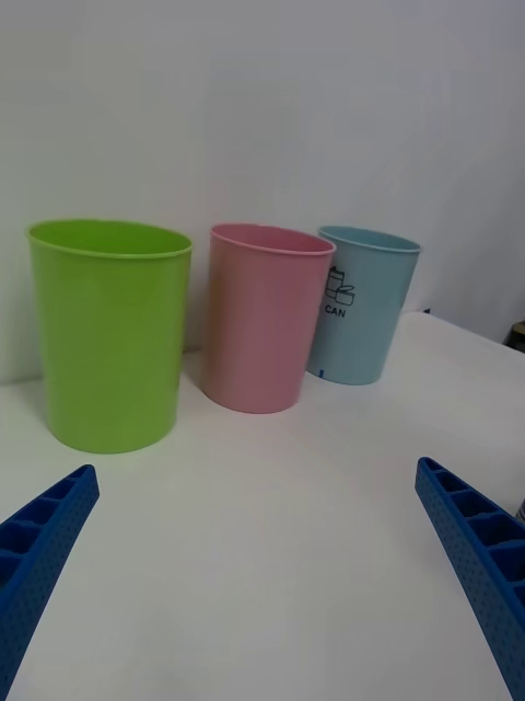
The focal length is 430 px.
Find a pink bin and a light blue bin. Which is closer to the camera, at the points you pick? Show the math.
Pink bin: at (266, 317), depth ≈ 49.2 cm
Light blue bin: at (360, 308), depth ≈ 60.2 cm
Depths: 49.2 < 60.2
Closer: pink bin
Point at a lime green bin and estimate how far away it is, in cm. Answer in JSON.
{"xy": [108, 334], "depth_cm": 39.5}
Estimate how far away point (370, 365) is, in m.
0.652
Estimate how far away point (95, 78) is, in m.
0.450
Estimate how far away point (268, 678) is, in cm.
27.8
